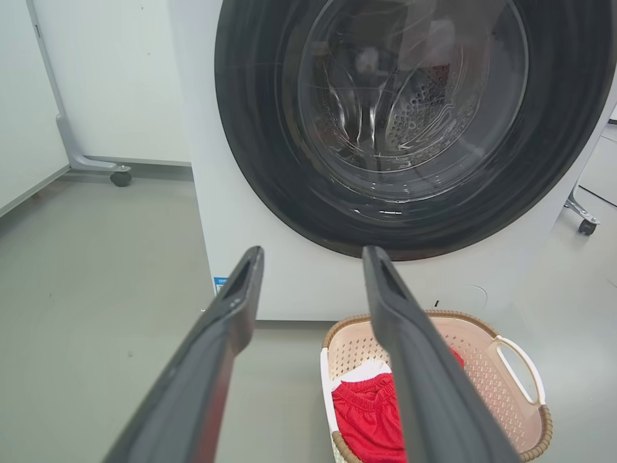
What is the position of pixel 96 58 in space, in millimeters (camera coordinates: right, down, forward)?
(-728, -596, 1070)

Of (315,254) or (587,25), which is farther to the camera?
(315,254)

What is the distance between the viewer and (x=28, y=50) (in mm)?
988

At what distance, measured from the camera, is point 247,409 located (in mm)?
516

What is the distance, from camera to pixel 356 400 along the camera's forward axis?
0.466 metres

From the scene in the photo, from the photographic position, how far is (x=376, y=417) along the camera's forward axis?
0.453 metres

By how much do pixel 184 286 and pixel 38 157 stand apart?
844mm

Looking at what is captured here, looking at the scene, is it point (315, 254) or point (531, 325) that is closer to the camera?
point (315, 254)

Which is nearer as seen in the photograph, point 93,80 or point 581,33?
point 581,33

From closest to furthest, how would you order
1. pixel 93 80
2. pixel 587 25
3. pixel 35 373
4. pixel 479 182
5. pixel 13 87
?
pixel 587 25, pixel 479 182, pixel 35 373, pixel 13 87, pixel 93 80

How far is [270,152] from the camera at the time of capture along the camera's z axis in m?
0.427

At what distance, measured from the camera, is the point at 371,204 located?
480 mm

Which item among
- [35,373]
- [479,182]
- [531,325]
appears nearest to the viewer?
[479,182]

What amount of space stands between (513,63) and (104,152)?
1402 mm

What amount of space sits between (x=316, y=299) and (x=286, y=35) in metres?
0.440

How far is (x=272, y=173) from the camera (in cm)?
44.2

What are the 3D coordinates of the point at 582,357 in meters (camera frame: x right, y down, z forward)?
(0.644, 0.294, 0.682)

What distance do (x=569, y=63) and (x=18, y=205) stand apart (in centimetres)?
143.8

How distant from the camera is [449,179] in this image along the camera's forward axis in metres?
0.485

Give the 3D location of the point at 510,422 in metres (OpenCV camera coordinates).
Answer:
(0.295, 0.278, 0.425)

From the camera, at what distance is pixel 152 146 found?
1253mm

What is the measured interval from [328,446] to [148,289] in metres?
0.533

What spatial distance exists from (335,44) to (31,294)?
0.824 metres
